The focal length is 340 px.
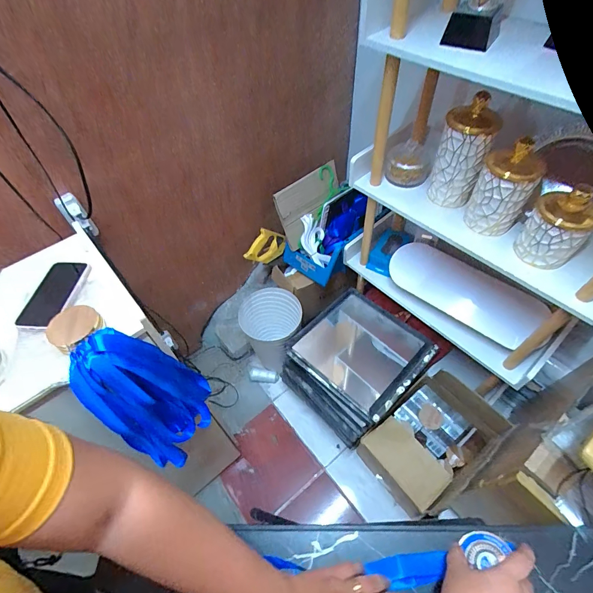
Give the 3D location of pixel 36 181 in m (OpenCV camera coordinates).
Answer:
(-0.451, -0.200, 0.596)

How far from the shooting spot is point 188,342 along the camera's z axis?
1.450 meters

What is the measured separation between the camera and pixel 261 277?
1451 mm

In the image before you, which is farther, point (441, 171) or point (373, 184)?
point (373, 184)

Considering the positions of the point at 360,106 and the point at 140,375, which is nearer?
the point at 140,375

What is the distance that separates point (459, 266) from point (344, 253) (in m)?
0.350

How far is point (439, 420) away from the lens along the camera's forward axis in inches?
43.93

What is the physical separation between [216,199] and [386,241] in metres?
0.612

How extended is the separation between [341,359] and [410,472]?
0.654 meters

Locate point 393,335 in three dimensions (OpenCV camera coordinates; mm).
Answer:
(350, 139, 1235)

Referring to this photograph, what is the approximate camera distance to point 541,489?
2.078ft

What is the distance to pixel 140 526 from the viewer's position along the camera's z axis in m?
0.313

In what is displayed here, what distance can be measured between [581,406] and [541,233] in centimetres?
37.3

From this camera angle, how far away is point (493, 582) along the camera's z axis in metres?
0.381

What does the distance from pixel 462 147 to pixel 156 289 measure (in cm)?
111.0

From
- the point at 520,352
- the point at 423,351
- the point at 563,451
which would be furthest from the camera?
the point at 423,351

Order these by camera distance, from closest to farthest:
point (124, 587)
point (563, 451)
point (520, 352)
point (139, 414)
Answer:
1. point (124, 587)
2. point (139, 414)
3. point (563, 451)
4. point (520, 352)

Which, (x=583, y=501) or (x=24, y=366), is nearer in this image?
(x=24, y=366)

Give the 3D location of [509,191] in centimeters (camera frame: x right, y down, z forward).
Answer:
(41.2, -20.4, 66.5)

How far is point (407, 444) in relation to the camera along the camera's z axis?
3.378 ft

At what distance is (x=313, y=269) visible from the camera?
1206mm

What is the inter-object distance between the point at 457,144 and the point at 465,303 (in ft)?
1.616

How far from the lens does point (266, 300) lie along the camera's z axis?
47.27 inches
